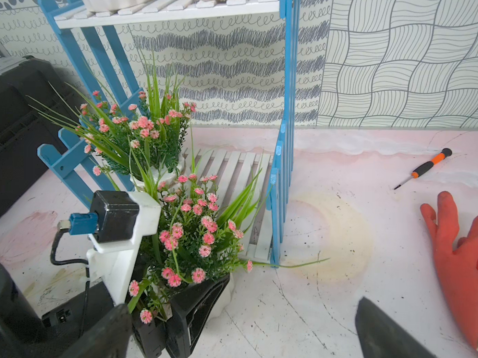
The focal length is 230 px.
**How far to the side of the end effector does the rack at (173, 5) lie?**
6.9 cm left

**What depth does the camera see the orange glove at?**
27.6 cm

**Along the approach direction, how far is the rack at (173, 5) past the fingertips?**
21.8 cm

**Q: lateral offset of the orange glove from the end effector's fingertips.**
27.0 cm right

